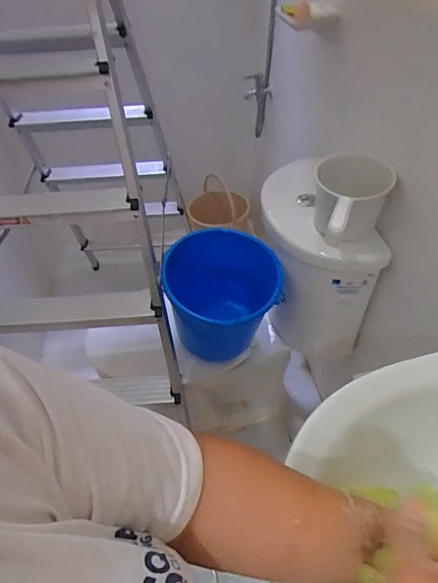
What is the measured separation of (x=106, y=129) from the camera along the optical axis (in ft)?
3.578

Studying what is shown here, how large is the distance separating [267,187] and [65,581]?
0.945m

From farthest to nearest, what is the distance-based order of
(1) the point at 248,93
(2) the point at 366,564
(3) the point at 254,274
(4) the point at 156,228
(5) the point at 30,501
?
1. (4) the point at 156,228
2. (1) the point at 248,93
3. (3) the point at 254,274
4. (2) the point at 366,564
5. (5) the point at 30,501

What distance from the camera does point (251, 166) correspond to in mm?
1750

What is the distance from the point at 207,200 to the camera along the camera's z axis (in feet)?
6.241

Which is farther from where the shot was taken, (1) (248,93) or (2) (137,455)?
(1) (248,93)

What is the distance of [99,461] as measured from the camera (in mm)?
232

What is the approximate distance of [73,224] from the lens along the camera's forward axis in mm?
1643

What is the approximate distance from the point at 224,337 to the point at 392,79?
695mm

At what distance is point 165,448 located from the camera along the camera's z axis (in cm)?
28.7

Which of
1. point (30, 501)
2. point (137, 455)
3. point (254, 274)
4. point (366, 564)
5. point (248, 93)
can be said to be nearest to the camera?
point (30, 501)

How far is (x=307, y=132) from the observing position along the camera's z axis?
5.126ft

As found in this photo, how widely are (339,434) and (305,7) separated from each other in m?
0.845

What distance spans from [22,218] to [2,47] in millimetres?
387

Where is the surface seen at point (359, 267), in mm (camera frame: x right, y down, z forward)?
(278, -47, 784)

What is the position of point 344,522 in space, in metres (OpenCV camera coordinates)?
(0.098, 0.180, 0.308)

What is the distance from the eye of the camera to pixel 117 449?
0.806ft

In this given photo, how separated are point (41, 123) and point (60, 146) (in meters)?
0.100

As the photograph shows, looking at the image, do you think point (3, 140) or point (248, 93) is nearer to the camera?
point (3, 140)

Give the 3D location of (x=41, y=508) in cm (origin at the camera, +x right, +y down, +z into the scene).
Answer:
(-8.8, 10.7, 19.6)

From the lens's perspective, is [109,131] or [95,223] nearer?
[109,131]

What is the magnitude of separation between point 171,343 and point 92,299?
0.211 meters

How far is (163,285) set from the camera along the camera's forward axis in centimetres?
88.3
